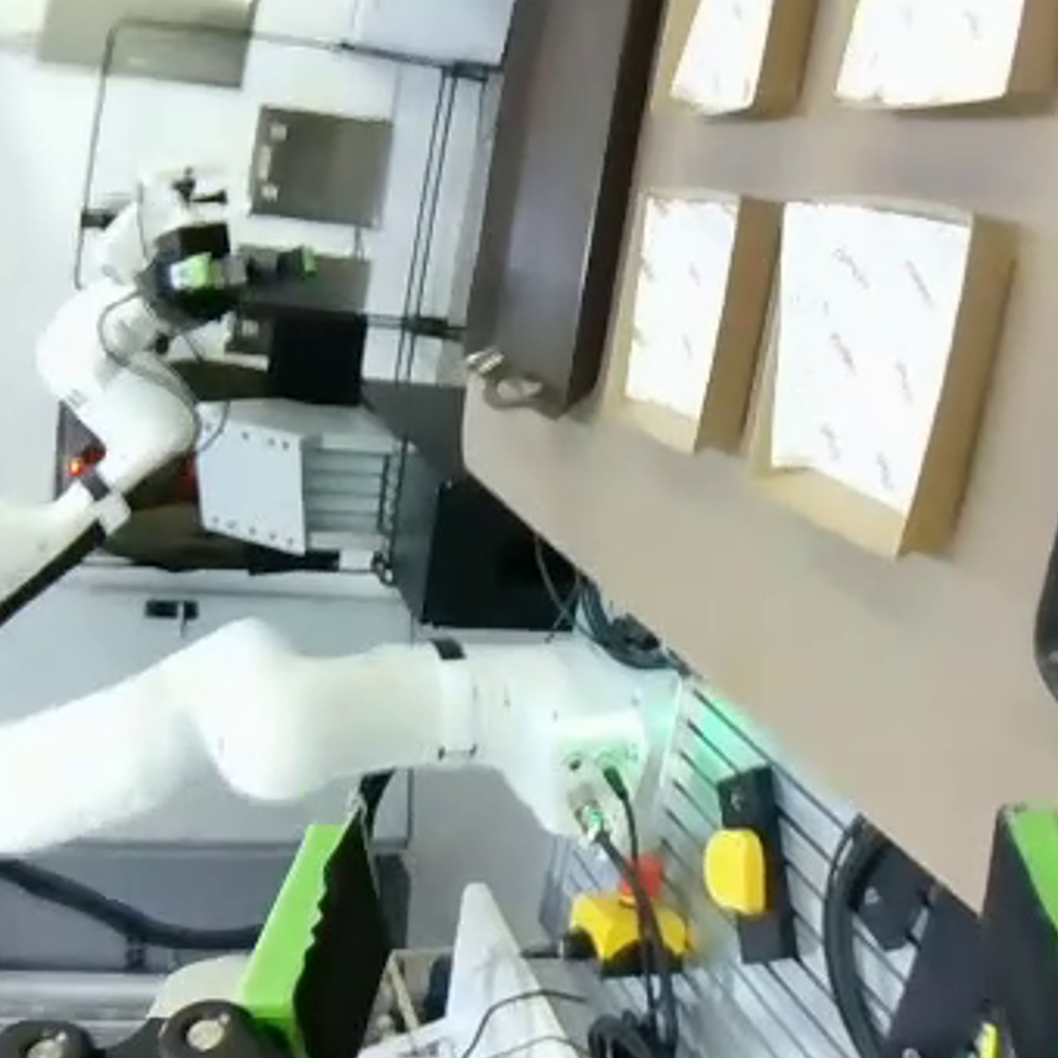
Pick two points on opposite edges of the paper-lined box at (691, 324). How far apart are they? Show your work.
Real size ≈ 14.5 cm
Edges: (671, 444), (713, 199)
Size in pixels = sqrt((713 - 671)^2 + (444 - 199)^2) = 249 px
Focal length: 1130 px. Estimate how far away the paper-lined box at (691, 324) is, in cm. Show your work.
Distance = focal length * real size / size in pixels = 1130 * 14.5 / 249 = 65.8 cm
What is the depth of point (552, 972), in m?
1.045
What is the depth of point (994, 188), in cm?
44.9
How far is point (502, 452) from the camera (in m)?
0.999
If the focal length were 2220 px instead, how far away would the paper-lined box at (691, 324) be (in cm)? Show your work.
Distance = focal length * real size / size in pixels = 2220 * 14.5 / 249 = 129.3 cm
